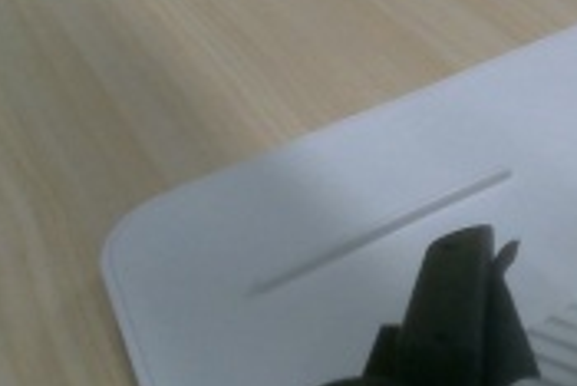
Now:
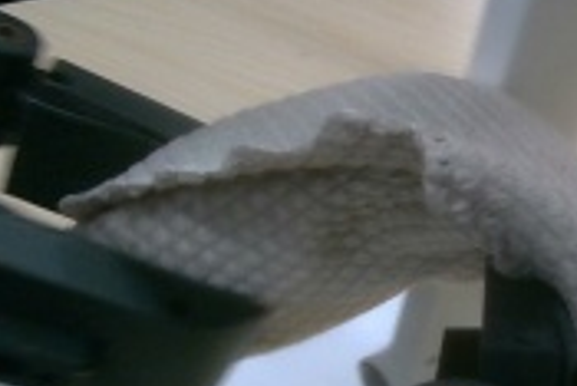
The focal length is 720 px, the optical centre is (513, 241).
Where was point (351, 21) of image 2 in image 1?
out of view
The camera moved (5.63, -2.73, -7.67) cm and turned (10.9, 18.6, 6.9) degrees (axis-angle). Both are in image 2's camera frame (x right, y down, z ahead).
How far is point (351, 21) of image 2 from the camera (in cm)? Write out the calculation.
Match in image 1: out of view, so can't triangulate
Depth by eye ≈ 51.4 cm
